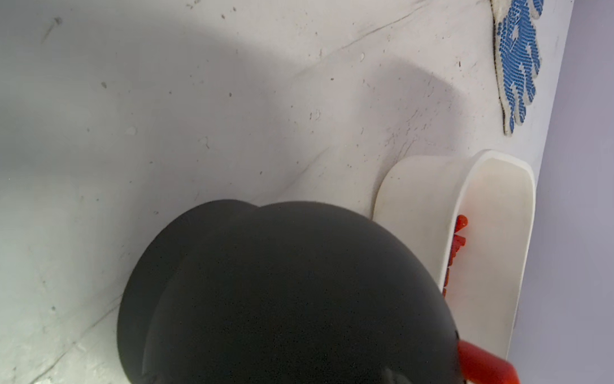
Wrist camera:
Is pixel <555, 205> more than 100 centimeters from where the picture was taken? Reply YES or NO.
NO
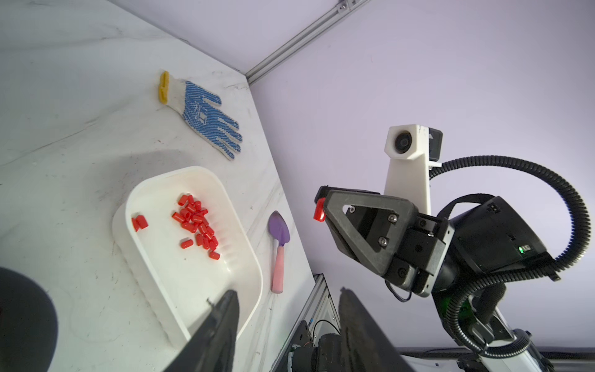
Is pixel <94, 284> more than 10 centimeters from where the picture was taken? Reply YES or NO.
YES
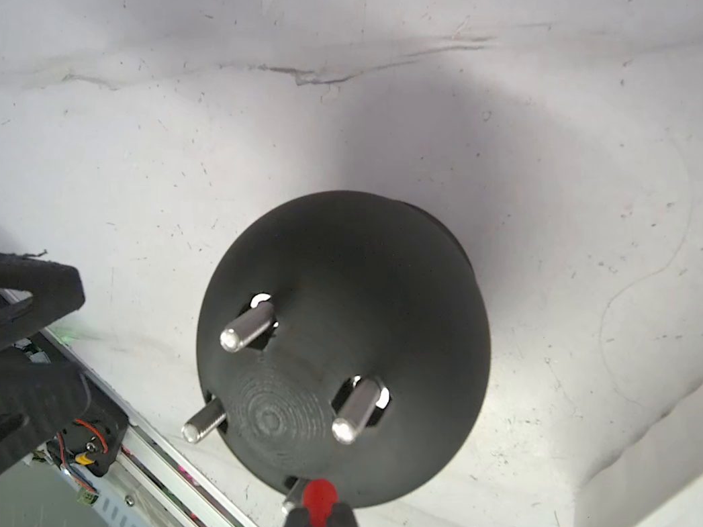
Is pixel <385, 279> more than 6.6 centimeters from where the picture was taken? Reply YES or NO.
YES
